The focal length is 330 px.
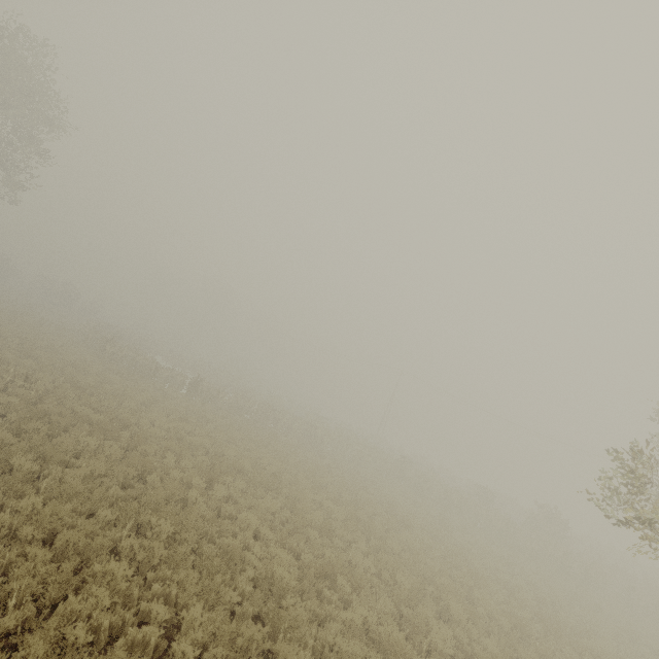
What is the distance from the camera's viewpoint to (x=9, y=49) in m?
18.7

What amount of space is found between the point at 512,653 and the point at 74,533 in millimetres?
11949

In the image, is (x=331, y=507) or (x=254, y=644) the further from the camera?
(x=331, y=507)

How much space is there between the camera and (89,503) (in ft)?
25.1

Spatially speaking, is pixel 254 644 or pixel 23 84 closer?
pixel 254 644

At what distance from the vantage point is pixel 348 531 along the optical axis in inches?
498

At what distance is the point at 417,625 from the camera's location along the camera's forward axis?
8594 millimetres

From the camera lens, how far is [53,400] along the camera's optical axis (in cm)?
1240

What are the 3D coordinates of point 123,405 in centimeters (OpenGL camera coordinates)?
(-999, -366, -1595)

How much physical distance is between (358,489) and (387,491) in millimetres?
3075

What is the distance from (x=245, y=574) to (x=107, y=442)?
6.89 m

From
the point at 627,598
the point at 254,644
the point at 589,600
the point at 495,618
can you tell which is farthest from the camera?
the point at 627,598

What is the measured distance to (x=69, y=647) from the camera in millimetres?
4699

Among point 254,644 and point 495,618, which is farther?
point 495,618

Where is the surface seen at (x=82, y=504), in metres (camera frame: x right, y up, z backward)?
(-5.86, -4.14, -7.82)

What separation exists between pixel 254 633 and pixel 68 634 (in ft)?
9.23

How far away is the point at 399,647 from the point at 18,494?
8884 mm

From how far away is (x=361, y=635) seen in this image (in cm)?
755

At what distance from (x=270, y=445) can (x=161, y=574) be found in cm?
1408

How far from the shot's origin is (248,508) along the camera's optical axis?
37.8ft

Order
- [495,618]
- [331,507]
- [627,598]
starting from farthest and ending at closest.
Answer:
[627,598] > [331,507] > [495,618]
